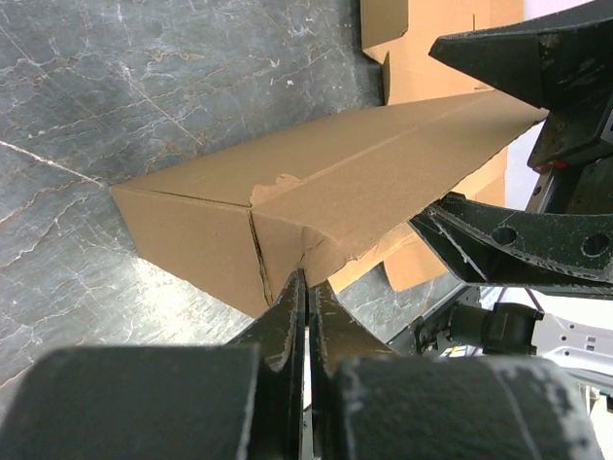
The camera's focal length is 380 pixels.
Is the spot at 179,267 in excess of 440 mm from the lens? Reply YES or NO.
NO

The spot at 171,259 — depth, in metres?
That's 0.246 m.

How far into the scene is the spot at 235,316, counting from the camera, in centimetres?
About 36.8 cm from the camera.

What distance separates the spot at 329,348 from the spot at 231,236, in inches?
Best guess: 4.1 in.

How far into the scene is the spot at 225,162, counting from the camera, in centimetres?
26.8 cm from the camera.

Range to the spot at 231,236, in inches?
Depth: 6.7 in.

